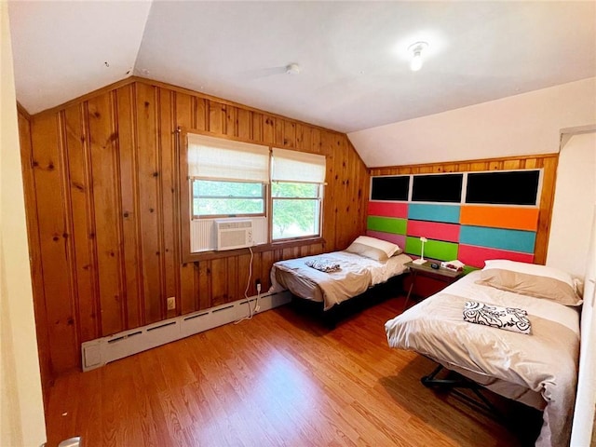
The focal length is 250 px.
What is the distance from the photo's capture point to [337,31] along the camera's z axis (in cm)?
151

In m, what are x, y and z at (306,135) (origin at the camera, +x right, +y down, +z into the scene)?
(0.12, -1.19, 3.38)

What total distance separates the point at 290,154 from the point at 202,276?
5.87 ft

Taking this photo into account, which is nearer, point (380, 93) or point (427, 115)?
point (380, 93)

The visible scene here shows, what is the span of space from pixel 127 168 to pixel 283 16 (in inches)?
67.9

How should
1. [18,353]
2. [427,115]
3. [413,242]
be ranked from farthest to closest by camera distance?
1. [413,242]
2. [427,115]
3. [18,353]

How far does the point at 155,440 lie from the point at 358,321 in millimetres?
2119

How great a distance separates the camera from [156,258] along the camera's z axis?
2352 mm

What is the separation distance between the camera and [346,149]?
12.8 feet

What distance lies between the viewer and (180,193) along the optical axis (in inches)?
95.4

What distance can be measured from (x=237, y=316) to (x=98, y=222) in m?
1.68

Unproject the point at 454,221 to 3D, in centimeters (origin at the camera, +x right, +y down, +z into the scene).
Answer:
(206, -3, 327)

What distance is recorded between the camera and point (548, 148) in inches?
99.2

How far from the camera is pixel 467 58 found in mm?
1722

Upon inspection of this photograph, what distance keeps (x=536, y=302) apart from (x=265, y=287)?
263 cm

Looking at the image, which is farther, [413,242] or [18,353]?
[413,242]

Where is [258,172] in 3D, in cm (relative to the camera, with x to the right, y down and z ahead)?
(-46, -59, 290)

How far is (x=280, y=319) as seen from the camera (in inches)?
116

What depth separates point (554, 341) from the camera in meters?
1.49

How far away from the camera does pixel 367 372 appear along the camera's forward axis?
209cm

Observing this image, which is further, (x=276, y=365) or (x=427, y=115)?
(x=427, y=115)

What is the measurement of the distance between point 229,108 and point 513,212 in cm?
335

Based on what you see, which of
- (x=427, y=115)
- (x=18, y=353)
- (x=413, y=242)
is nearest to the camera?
(x=18, y=353)
